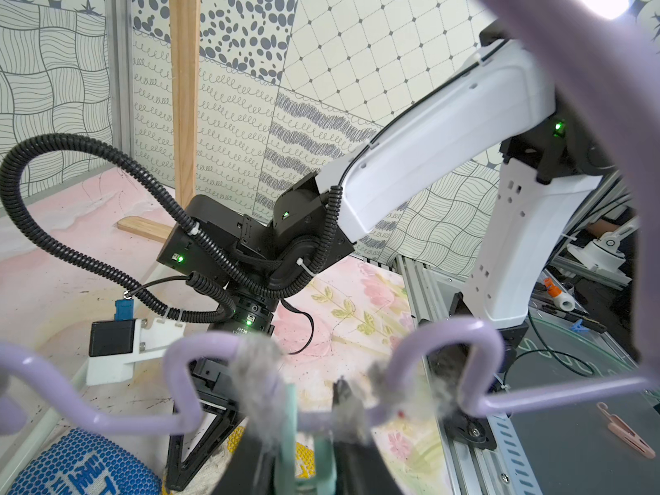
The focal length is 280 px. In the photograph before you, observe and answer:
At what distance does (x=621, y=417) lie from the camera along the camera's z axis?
1.807 feet

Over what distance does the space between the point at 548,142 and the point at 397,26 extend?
0.39 metres

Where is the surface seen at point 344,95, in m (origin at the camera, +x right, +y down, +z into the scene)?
(0.027, -0.287, 0.556)

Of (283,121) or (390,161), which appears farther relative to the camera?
(283,121)

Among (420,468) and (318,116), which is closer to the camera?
(420,468)

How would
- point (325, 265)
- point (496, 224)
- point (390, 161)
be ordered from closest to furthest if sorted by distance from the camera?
1. point (390, 161)
2. point (325, 265)
3. point (496, 224)

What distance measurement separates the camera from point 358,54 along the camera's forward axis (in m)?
0.52

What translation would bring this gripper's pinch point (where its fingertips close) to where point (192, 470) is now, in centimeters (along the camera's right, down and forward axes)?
(-11.1, 13.1, 13.8)

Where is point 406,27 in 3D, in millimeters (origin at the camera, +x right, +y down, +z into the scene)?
(133, -365, 496)

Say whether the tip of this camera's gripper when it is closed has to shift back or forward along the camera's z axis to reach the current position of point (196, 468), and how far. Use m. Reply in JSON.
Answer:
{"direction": "forward", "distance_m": 0.139}

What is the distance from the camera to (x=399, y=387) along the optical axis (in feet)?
0.26

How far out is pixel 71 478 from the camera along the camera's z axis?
0.21 meters

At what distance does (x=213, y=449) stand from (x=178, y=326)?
0.10m

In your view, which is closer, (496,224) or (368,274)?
(496,224)

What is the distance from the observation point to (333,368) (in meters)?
0.41

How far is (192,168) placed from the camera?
378 millimetres

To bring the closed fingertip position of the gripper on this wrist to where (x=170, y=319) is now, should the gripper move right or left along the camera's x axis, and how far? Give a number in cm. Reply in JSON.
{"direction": "left", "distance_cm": 13.9}

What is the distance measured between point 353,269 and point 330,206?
399 millimetres

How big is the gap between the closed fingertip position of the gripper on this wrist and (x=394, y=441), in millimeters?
335

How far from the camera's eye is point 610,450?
1.586 ft

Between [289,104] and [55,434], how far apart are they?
580 millimetres

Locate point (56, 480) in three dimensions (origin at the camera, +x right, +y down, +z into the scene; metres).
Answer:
(-0.216, 0.173, 0.204)

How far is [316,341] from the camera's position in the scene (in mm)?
434

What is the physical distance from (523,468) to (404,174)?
1.372 ft

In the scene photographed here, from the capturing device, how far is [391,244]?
28.77 inches

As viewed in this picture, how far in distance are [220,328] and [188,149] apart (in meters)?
0.24

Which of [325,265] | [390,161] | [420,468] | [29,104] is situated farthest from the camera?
[29,104]
